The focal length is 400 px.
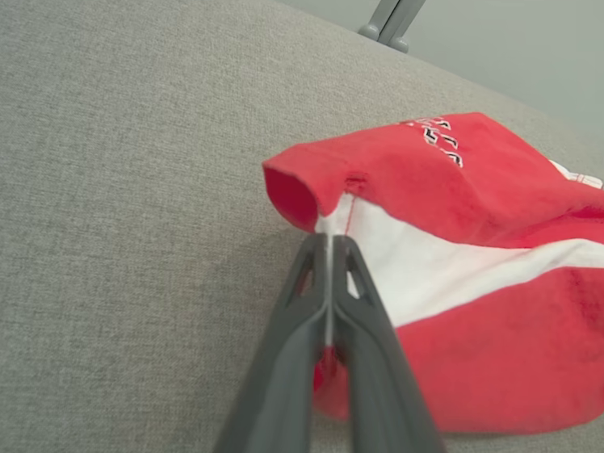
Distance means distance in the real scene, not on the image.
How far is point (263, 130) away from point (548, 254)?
0.166 metres

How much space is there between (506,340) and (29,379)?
182 mm

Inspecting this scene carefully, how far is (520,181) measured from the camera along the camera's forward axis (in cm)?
19.0

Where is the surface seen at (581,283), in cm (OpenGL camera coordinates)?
(13.5, -2.7, -18.1)

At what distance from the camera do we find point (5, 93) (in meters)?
0.186

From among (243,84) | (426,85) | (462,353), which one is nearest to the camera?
(462,353)

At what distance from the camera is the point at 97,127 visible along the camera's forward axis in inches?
7.66

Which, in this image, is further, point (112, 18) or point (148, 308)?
point (112, 18)

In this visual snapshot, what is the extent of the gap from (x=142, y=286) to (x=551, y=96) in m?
0.994

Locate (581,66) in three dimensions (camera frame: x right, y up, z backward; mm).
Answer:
(596, 341, -796)

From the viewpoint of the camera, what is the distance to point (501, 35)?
29.23 inches

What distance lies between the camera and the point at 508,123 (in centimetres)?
39.1

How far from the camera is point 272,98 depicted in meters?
0.256

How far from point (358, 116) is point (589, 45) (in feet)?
2.554

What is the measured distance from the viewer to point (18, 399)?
0.131m

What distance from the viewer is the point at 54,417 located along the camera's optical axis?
0.132 meters

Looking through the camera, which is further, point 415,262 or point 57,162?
point 57,162

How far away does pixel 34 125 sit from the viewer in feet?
0.600

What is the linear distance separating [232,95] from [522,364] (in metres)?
0.213

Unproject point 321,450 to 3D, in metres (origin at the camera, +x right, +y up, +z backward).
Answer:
(0.008, -0.088, -0.152)

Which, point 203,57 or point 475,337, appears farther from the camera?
point 203,57

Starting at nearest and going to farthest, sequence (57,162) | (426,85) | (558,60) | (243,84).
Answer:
(57,162), (243,84), (426,85), (558,60)

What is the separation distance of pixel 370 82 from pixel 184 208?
0.206 metres
